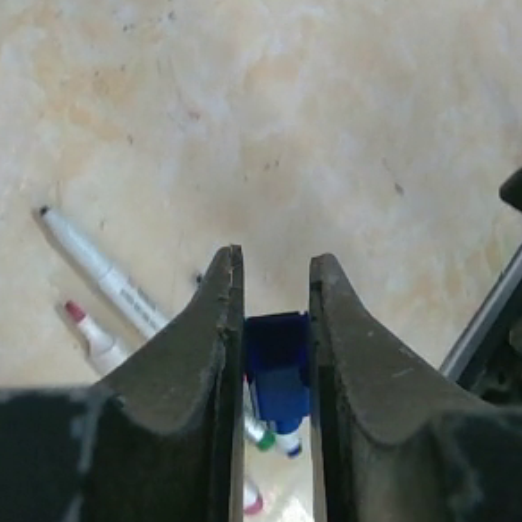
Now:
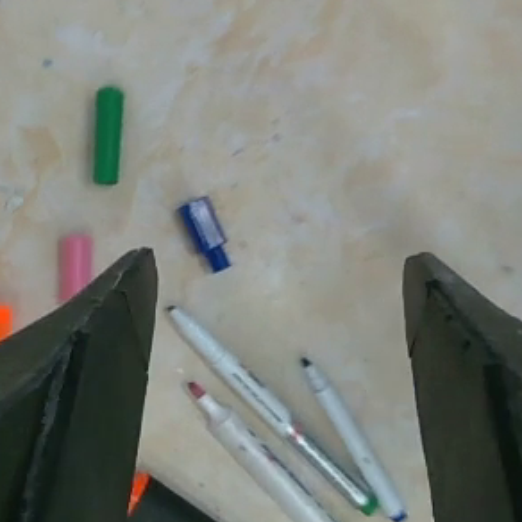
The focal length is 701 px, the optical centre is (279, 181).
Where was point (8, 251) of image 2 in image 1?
out of view
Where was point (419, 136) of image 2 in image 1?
[321, 36]
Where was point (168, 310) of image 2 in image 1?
[41, 212]
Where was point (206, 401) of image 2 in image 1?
[87, 325]
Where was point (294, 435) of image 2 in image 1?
hidden
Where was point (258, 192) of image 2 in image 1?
[150, 77]
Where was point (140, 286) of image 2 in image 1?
on the gripper
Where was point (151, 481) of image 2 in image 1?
hidden
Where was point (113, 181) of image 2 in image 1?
out of view
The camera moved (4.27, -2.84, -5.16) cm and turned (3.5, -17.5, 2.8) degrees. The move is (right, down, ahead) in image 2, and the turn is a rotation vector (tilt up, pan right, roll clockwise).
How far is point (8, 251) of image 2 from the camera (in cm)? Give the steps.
Match in image 1: out of view, so can't triangulate
Estimated depth ≈ 28.9 cm
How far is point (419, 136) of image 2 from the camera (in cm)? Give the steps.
Match in image 1: (321, 36)
Lens distortion: small
Corrected for the turn = (321, 36) rotated by (-3.5, 17.5, -2.8) degrees = (539, 65)
Parallax in x = 539 − 419 = 120 px
Pixels from centre = 539 − 279 = 260 px
Depth = (focal length × move right − pixels from centre × move ahead) / parallax = (701 × 4.27 − 260 × (-5.16)) / 120 = (2993.27 − (-1341.6)) / 120 = 4334.87 / 120 = 36.1 cm
